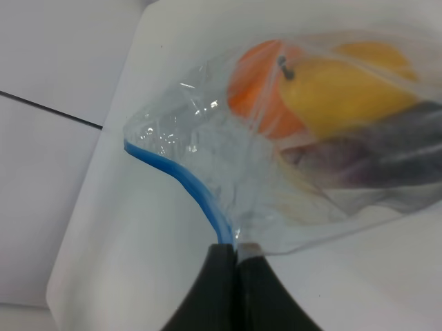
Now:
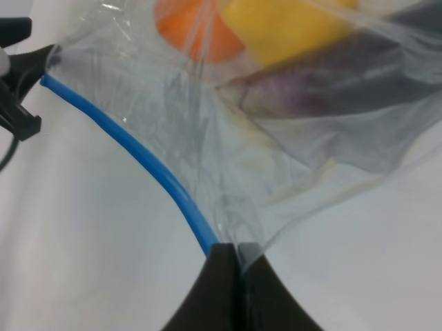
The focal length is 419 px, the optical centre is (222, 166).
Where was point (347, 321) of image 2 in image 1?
out of view
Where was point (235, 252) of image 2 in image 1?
on the gripper
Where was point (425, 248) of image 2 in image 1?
out of view
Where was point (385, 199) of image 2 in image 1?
out of view
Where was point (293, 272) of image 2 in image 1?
[396, 319]
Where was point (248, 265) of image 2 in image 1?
on the gripper
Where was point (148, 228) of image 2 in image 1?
hidden
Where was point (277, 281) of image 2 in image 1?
on the gripper
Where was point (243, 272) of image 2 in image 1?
on the gripper
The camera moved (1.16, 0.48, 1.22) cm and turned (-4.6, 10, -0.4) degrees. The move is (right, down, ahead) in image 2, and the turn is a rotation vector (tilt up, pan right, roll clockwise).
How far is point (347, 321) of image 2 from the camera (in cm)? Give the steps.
Match in image 1: out of view, so can't triangulate
Estimated depth ≈ 19.4 cm
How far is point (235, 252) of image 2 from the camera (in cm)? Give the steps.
Match in image 1: it moves with the camera, so can't triangulate
Estimated depth ≈ 10.9 cm
